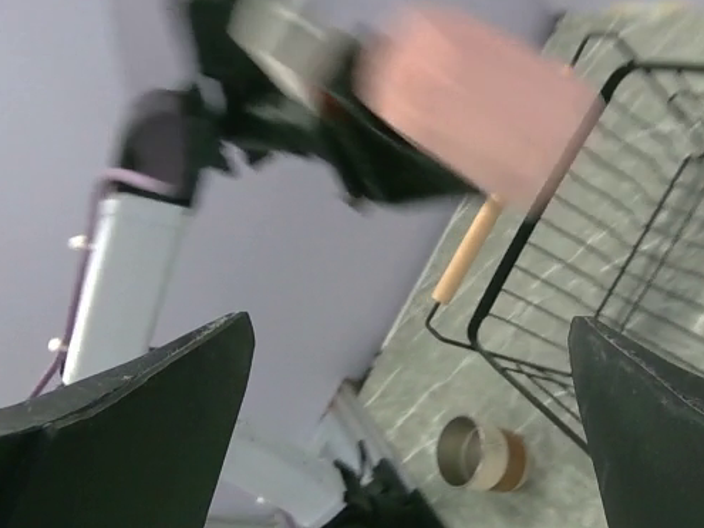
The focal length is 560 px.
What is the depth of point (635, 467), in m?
0.102
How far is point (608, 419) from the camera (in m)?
0.117
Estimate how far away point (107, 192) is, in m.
0.388
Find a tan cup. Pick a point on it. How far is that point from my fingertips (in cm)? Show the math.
Where the fingertips would meet: pixel (407, 327), depth: about 14.9 cm
Tan cup: pixel (481, 456), depth: about 58.1 cm
Forward = object depth - fingertip depth = 58.1 - 14.9 = 43.2 cm
Right of the fingertips: about 6.2 cm
Down from the fingertips: about 18.8 cm
Total distance = sqrt(forward^2 + right^2 + down^2) = sqrt(43.2^2 + 6.2^2 + 18.8^2) = 47.5 cm
